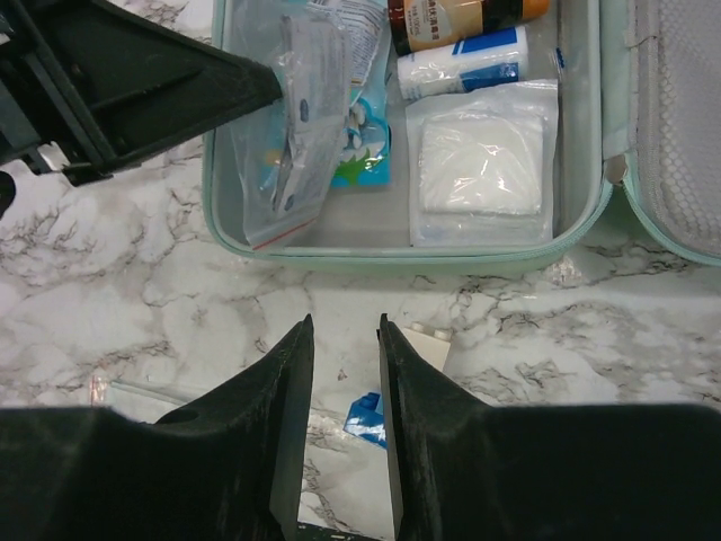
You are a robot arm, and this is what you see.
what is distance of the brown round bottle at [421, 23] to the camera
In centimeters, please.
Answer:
28.4 cm
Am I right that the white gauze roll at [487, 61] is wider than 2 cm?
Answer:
yes
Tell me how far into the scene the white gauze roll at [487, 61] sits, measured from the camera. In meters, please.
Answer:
0.279 m
